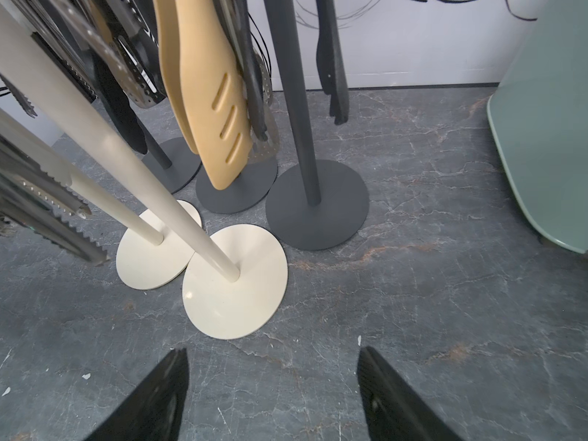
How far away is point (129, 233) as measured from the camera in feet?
1.212

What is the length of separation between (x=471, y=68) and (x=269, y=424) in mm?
538

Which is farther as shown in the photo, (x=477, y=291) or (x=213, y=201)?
(x=213, y=201)

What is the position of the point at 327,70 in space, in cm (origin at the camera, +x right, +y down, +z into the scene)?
(1.8, -7.6, 13.7)

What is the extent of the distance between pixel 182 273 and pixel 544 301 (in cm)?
39.1

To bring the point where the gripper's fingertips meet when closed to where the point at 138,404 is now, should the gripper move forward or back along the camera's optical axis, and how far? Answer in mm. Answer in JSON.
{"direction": "back", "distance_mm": 32}

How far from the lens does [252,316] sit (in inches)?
11.03

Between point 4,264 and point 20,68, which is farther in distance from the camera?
point 4,264

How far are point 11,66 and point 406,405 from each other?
0.597 ft

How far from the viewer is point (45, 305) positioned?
1.096 feet

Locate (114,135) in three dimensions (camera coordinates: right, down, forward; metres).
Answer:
(-0.103, -0.046, 0.132)

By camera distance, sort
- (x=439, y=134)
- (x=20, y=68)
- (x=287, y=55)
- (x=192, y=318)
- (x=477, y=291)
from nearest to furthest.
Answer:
(x=20, y=68)
(x=287, y=55)
(x=477, y=291)
(x=192, y=318)
(x=439, y=134)

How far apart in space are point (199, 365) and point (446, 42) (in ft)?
1.783

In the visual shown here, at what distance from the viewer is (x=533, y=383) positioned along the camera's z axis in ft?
0.733

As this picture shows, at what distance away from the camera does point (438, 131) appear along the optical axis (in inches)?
14.72

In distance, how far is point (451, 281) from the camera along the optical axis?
0.271 meters

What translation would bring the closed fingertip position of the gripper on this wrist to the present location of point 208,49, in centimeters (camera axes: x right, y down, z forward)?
(-3.1, -12.2, 1.3)

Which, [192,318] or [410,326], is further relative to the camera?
[192,318]

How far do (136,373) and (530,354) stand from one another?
15.36 inches

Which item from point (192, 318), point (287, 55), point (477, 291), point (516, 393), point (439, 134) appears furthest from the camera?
point (439, 134)

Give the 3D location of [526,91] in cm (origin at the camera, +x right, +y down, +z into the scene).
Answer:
(24.1, -12.6, 28.2)

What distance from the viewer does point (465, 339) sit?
24.4cm

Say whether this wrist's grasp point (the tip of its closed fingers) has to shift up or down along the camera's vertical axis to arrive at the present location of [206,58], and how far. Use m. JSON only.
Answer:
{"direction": "up", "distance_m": 0.120}

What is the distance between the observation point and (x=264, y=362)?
257 mm

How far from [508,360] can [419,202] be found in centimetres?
16.4

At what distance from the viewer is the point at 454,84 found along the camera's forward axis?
43.4cm

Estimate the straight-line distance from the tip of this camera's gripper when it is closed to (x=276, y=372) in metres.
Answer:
0.183
